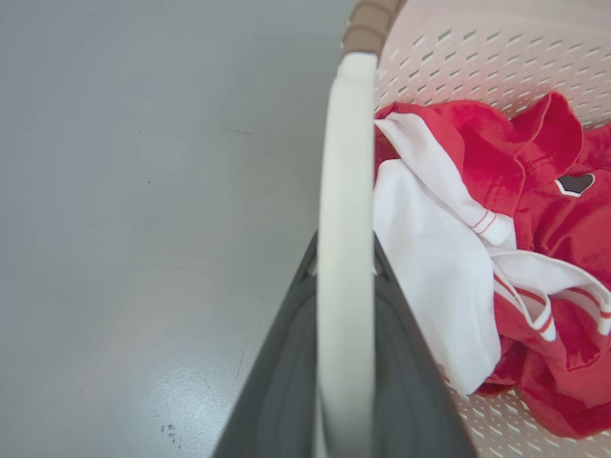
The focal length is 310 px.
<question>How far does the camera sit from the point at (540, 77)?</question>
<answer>roughly 16.0 centimetres</answer>
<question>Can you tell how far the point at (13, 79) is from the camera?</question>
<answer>roughly 26.2 centimetres</answer>
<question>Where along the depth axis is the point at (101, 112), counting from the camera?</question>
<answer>roughly 26.8 centimetres</answer>
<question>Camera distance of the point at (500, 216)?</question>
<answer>roughly 15.7 centimetres</answer>
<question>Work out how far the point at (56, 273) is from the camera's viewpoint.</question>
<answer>roughly 25.3 centimetres</answer>
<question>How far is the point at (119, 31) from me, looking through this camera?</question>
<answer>roughly 27.3 centimetres</answer>
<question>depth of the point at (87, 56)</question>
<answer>roughly 27.0 centimetres</answer>
